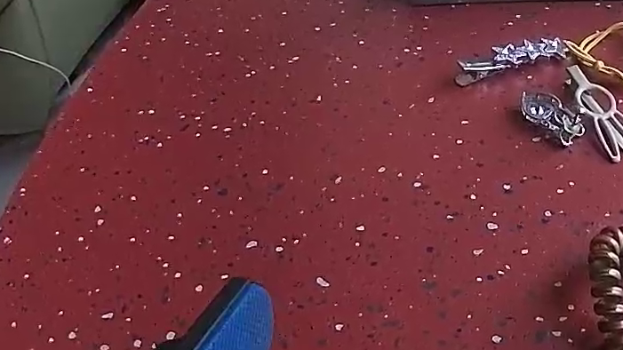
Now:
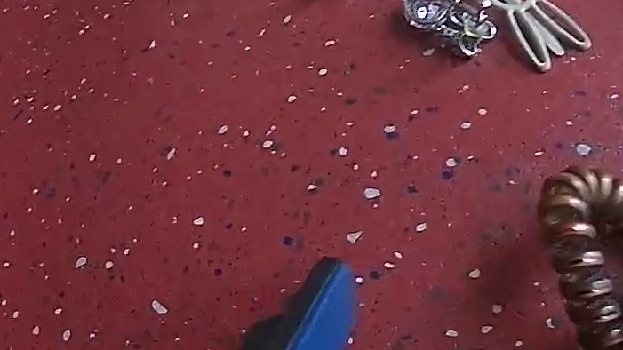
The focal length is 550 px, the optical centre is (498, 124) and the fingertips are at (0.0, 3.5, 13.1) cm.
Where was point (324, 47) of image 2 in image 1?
[460, 124]
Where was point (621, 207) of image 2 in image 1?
out of view
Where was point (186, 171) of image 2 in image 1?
[351, 194]
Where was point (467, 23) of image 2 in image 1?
[566, 123]
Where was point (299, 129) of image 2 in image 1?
[441, 177]
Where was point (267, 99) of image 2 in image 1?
[416, 154]
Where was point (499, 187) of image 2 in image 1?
[578, 233]
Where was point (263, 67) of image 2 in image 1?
[413, 131]
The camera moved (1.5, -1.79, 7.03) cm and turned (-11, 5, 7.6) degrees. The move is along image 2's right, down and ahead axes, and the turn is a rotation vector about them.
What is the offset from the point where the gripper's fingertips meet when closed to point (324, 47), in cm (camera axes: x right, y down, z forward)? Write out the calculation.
Match in image 1: (460, 124)
Lens distortion: too large to triangulate
Depth by eye ~ 17.0 cm
Right of the camera ~ -5.6 cm
Down from the camera ~ -2.5 cm
From the fingertips = (right, down, depth) - fingertips = (-5.6, -2.5, 17.0) - (0.0, 3.5, 13.1) = (-5.6, -6.0, 3.9) cm
Is that point where the fingertips would close? no
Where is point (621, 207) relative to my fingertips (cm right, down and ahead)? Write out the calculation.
Match in image 1: out of view, so can't triangulate
Depth by eye ~ 12.3 cm
Right of the camera = (x - centre x) * depth / focal length = (621 - 498) * 12.3 / 550 = 2.8 cm
Down from the camera = (y - centre y) * depth / focal length = (207 - 124) * 12.3 / 550 = 1.9 cm
From the fingertips = (right, down, depth) - fingertips = (2.8, 1.9, 12.3) - (0.0, 3.5, 13.1) = (2.8, -1.6, -0.8) cm
Is that point where the fingertips would close? maybe
